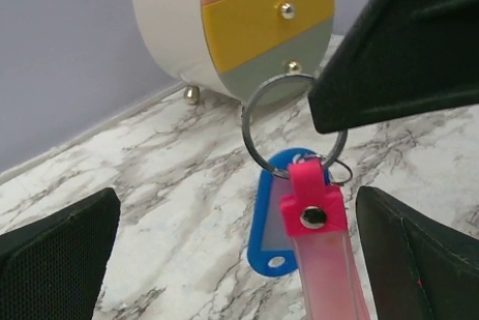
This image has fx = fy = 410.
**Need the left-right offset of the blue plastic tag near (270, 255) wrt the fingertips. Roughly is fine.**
Right: 1 centimeter

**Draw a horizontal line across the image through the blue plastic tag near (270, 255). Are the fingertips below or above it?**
Above

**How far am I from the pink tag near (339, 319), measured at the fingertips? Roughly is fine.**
About 5 centimeters

